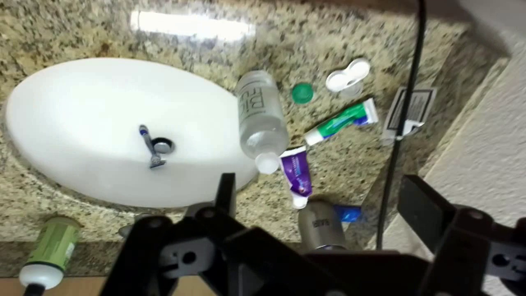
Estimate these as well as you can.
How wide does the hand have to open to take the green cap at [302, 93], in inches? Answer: 1.3 in.
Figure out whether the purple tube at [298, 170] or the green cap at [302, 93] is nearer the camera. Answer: The green cap.
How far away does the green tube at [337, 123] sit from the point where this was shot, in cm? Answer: 46.8 cm.
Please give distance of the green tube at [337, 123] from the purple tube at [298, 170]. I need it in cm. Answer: 10.9 cm.
